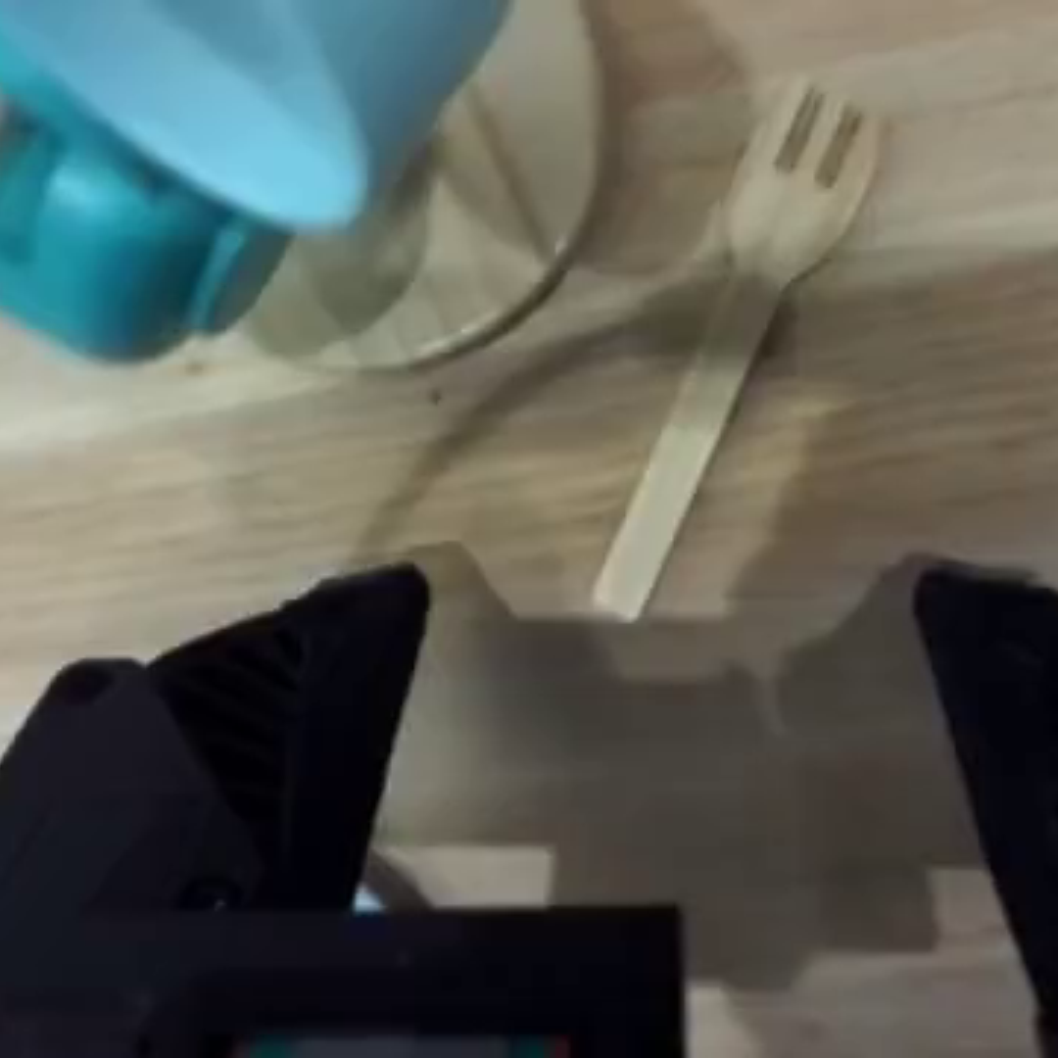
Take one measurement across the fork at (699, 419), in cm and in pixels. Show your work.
Real size ≈ 11.3 cm
Opposite edges: (615, 616), (836, 101)
Apparent size = √((836 − 615)² + (616 − 101)²) = 560 px
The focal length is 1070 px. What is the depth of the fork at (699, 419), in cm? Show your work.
Depth = focal length × real size ÷ apparent size = 1070 × 11.3 ÷ 560 = 21.6 cm
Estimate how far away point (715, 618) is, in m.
0.216
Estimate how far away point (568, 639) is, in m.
0.219
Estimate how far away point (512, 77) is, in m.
0.216
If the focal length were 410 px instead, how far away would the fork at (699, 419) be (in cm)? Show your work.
Depth = focal length × real size ÷ apparent size = 410 × 11.3 ÷ 560 = 8.3 cm
